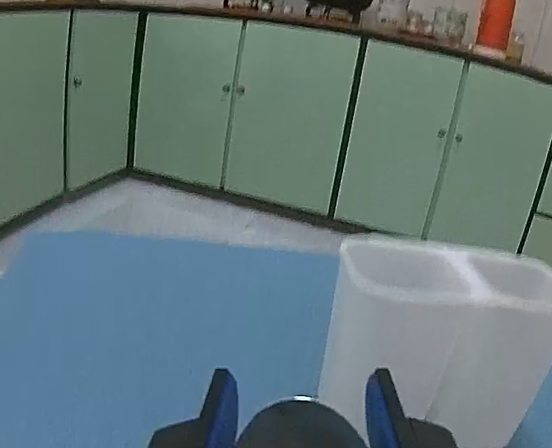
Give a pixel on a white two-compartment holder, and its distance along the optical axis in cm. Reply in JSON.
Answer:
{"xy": [452, 333], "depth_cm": 26.0}

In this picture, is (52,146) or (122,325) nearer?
(122,325)

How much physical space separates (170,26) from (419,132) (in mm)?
1080

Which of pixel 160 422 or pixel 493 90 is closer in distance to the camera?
pixel 160 422

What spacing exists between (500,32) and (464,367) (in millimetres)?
1649

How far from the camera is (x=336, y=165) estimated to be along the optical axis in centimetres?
189.0

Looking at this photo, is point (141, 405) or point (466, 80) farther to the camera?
point (466, 80)

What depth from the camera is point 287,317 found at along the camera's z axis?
1.412 ft

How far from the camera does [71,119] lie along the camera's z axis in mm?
1762

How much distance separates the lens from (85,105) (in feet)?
5.948

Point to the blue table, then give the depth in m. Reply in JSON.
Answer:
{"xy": [100, 364], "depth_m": 0.338}

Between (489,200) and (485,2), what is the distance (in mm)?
728

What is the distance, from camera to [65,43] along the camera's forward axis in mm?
1601

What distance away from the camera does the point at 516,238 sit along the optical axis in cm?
171.7

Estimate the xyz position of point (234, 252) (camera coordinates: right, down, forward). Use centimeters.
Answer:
(-4.3, 3.0, 52.9)

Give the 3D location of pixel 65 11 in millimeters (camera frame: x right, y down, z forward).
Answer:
(-734, -749, 1549)

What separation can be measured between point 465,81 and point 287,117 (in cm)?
67.2

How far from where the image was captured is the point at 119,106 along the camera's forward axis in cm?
203.3

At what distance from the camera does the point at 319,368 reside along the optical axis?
0.371 meters
